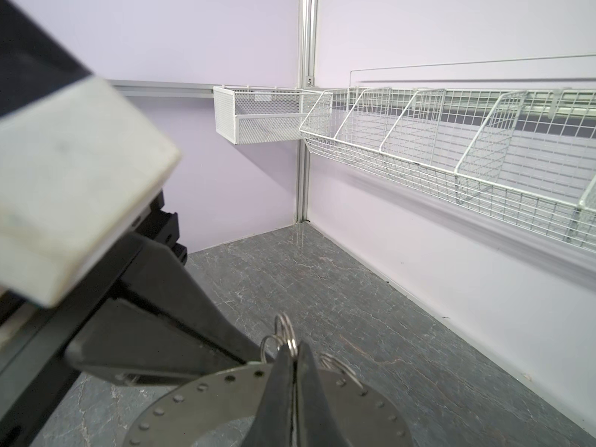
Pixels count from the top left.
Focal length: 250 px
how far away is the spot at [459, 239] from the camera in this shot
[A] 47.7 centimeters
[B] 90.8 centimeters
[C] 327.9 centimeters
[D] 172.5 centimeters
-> A
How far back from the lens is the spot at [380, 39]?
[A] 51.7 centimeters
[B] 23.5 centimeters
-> A
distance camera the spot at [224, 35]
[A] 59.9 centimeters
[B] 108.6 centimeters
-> A
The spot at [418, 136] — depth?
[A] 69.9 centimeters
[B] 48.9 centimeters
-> B
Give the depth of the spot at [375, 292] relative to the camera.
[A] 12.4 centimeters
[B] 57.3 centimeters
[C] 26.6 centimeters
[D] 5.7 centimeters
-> B
